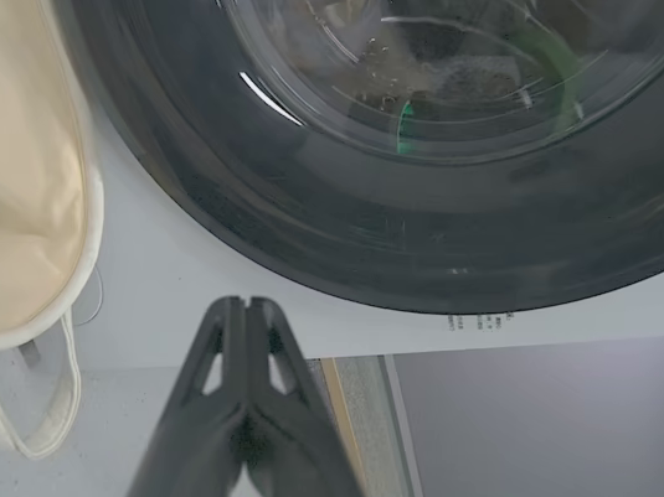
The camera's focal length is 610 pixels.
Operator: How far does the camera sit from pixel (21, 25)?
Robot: Maybe 12.0 inches.
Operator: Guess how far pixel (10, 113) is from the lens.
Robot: That's 12.6 inches.
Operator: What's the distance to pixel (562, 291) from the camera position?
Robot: It's 13.7 inches away.
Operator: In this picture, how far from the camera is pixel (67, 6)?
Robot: It's 12.2 inches away.
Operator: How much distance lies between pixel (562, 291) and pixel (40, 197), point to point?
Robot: Just about 11.9 inches.
